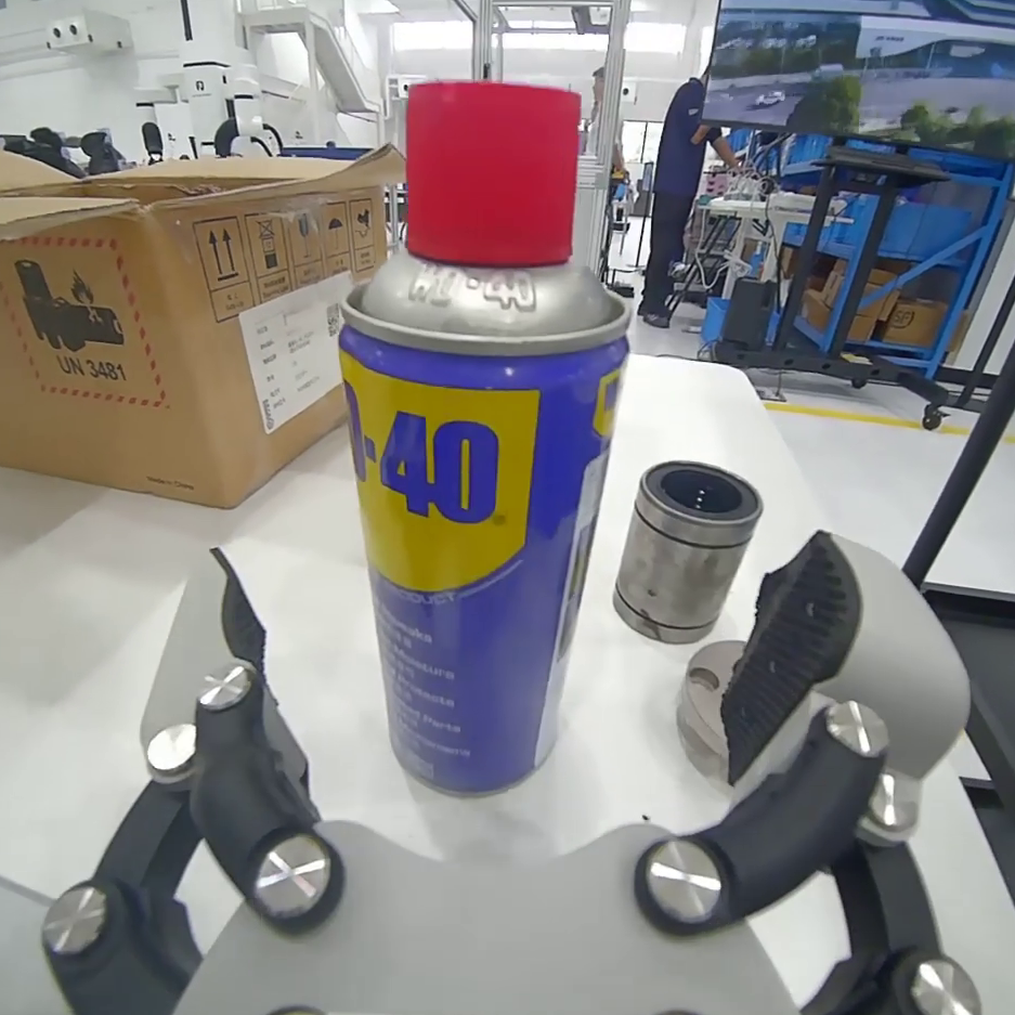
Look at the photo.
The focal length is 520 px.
(1) First claim: the spray can near [483, 353] is closer to the camera than the short metal cylinder near [695, 517]. Second claim: the short metal cylinder near [695, 517] is closer to the camera than the spray can near [483, 353]. Which should be accepted, the first claim or the second claim?
Solution: the first claim
(2) From this camera angle, which side of the short metal cylinder near [695, 517] should you avoid searching to find the spray can near [483, 353]: left or right?
Solution: right
(3) If someone said the spray can near [483, 353] is farther from the camera than the short metal cylinder near [695, 517], would they be wrong or right?
Solution: wrong
(4) In top-left-origin pixel coordinates, is the y of the spray can near [483, 353] minus the y of the short metal cylinder near [695, 517] positive or negative?
Solution: negative
(5) Would it be wrong to deny that the spray can near [483, 353] is to the left of the short metal cylinder near [695, 517], from the camera's perspective?
Solution: yes
(6) If the image were rotated by two quarter turns, would the box near [137, 329] sit on the right or left?
Solution: right
